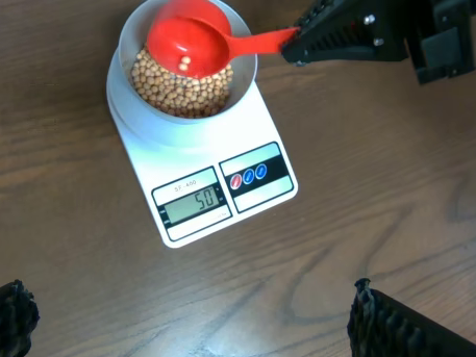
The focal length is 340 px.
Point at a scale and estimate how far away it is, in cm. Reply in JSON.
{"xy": [211, 167], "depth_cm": 34.0}
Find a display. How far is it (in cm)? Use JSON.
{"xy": [200, 201], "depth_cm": 33.8}
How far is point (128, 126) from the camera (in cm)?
32.3
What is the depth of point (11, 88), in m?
0.34
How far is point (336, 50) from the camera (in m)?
0.23
